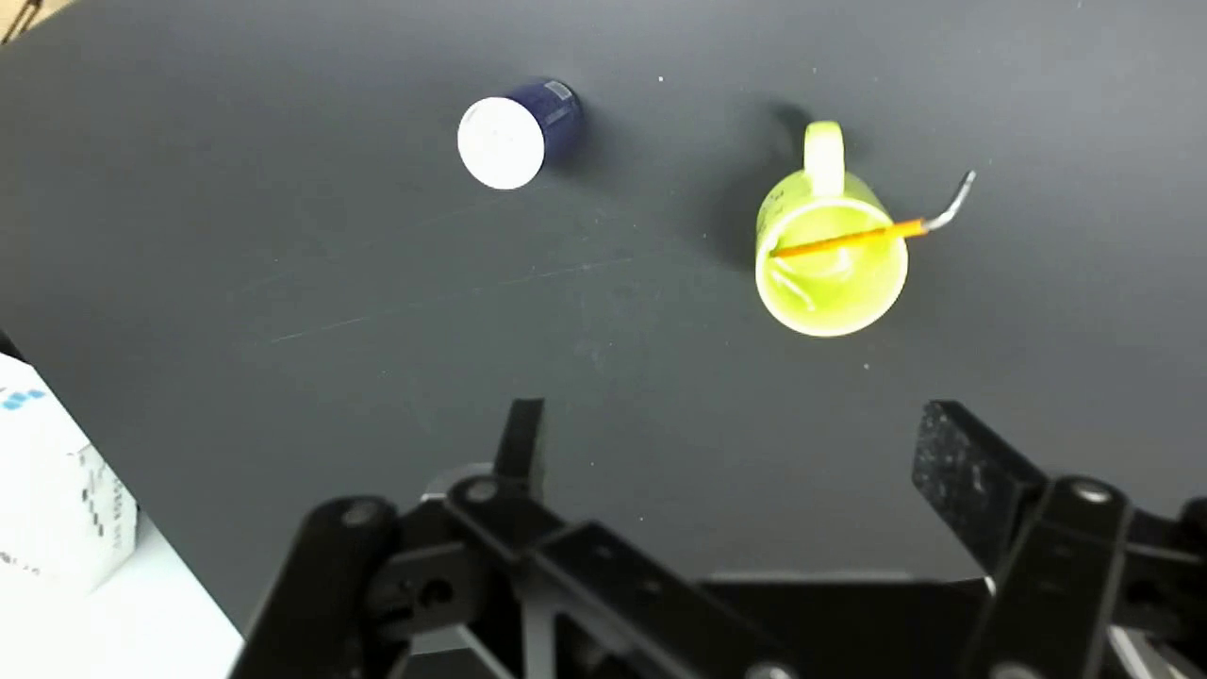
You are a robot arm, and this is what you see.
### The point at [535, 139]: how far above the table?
105 mm

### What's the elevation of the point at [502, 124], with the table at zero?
106 mm

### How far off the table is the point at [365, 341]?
0 mm

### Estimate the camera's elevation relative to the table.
506 mm

